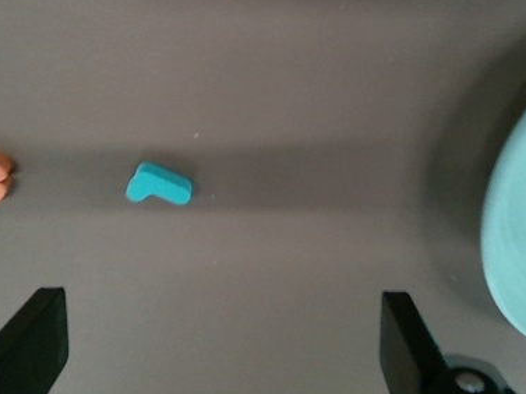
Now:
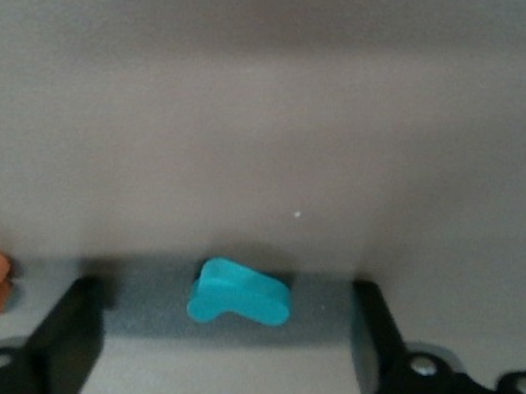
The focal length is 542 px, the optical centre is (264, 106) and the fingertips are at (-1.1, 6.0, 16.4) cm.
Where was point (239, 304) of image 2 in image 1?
[160, 190]
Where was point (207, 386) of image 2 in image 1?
[137, 247]
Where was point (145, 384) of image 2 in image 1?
[96, 245]
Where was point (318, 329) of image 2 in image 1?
[209, 208]
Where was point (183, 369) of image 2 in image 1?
[122, 235]
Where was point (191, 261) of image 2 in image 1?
[130, 163]
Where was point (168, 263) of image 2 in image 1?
[116, 163]
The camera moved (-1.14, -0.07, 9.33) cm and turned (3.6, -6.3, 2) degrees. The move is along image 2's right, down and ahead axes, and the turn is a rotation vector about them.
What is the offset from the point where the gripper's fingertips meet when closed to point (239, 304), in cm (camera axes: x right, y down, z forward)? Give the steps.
Match in image 1: (160, 190)
Lens distortion: small
With the camera's turn undone = (160, 190) rotated by (-3.6, 6.3, -2) degrees = (223, 226)
Disparity in y = 226 - 304 = -78 px
Pixels from centre = 226 - 106 = 120 px
Depth = (focal length * move down - pixels from centre * move ahead) / disparity = (542 * (-0.07) - 120 * 9.33) / (-78) = (-37.94 - 1119.6) / (-78) = -1157.54 / (-78) = 14.8 cm
Right of the camera = (x - centre x) * depth / focal length = (239 - 264) * 14.8 / 542 = -0.7 cm
Down from the camera = (y - centre y) * depth / focal length = (304 - 106) * 14.8 / 542 = 5.4 cm
From the fingertips = (right, down, depth) - fingertips = (-0.7, 5.4, 14.8) - (-1.1, 6.0, 16.4) = (0.4, -0.6, -1.6) cm
Between the fingers? yes
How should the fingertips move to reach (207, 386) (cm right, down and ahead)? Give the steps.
Match in image 1: (137, 247)
Lens distortion: small
With the camera's turn undone = (137, 247) rotated by (-3.6, 6.3, -2) degrees = (202, 284)
Disparity in y = 284 - 386 = -102 px
Pixels from centre = 284 - 106 = 178 px
Depth = (focal length * move down - pixels from centre * move ahead) / disparity = (542 * (-0.07) - 178 * 9.33) / (-102) = (-37.94 - 1660.74) / (-102) = -1698.68 / (-102) = 16.7 cm
Right of the camera = (x - centre x) * depth / focal length = (207 - 264) * 16.7 / 542 = -1.8 cm
Down from the camera = (y - centre y) * depth / focal length = (386 - 106) * 16.7 / 542 = 8.6 cm
From the fingertips = (right, down, depth) - fingertips = (-1.8, 8.6, 16.7) - (-1.1, 6.0, 16.4) = (-0.7, 2.6, 0.3) cm
Between the fingers? no
